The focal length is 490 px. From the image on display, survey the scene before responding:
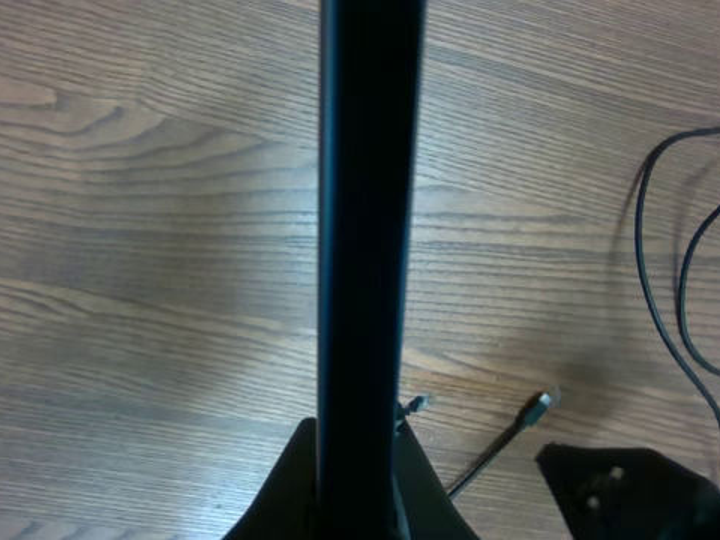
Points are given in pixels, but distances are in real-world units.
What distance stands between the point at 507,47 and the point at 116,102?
271 mm

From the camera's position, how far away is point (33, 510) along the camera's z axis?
317mm

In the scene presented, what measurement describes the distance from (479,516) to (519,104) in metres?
0.318

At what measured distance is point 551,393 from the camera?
39.0cm

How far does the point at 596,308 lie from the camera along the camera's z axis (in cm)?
39.0

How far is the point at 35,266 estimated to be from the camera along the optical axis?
30.2cm

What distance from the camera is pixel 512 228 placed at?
36.8 cm

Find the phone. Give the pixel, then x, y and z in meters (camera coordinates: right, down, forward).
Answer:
(371, 225), at (0.001, -0.005, 0.054)

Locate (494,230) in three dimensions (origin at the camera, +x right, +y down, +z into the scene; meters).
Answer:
(0.098, -0.029, 0.365)

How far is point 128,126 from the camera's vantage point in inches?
12.02

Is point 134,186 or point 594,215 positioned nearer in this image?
point 134,186

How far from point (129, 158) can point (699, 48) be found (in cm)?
42.9

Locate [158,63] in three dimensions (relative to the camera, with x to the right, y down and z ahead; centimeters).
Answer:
(-13.0, -13.3, 30.6)

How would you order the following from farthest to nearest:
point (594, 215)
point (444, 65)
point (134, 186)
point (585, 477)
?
1. point (594, 215)
2. point (444, 65)
3. point (134, 186)
4. point (585, 477)

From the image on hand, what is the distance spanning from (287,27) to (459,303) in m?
0.226

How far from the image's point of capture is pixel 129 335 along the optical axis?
319 millimetres

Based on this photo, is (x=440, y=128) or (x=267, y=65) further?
(x=440, y=128)

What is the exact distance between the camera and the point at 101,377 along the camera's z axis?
317mm
